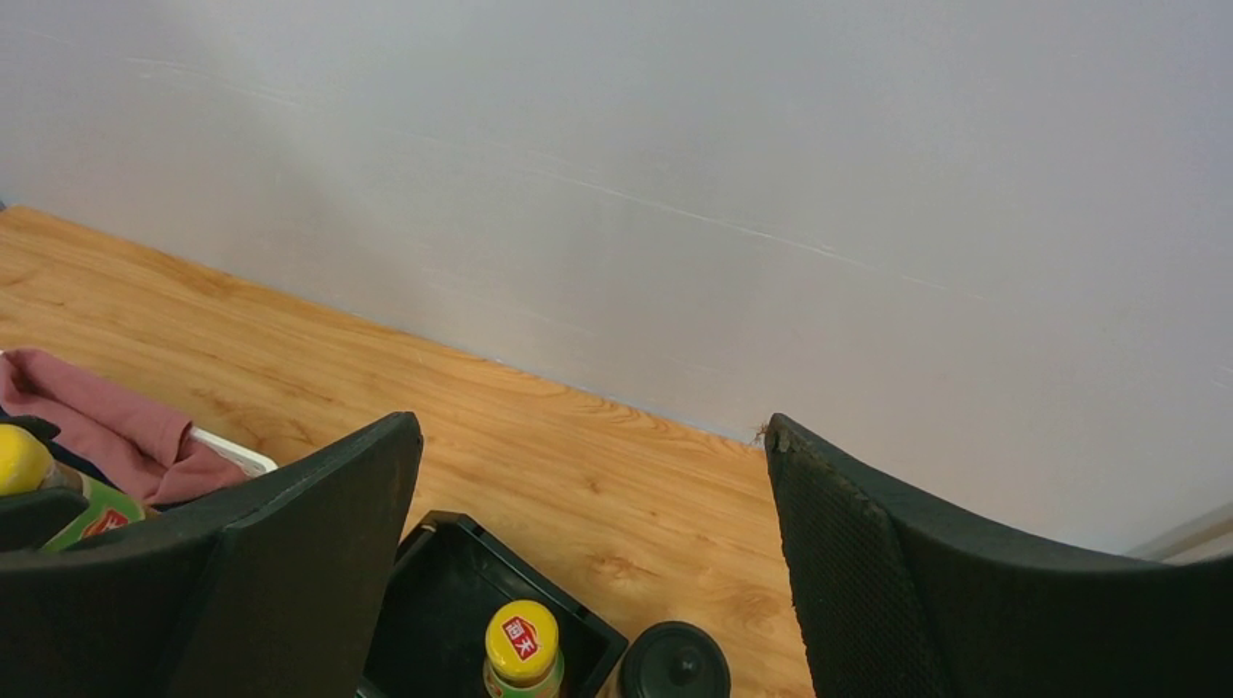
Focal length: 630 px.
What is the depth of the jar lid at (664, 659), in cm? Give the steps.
Real span ≈ 5.9 cm
Edge pixels: (623, 659), (724, 659)
Apparent span = 724 - 623 = 101 px
Distance = focal length × real span / apparent span = 630 × 5.9 / 101 = 36.8 cm
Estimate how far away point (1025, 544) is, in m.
0.07
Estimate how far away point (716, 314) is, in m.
0.47
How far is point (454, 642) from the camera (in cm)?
45.3
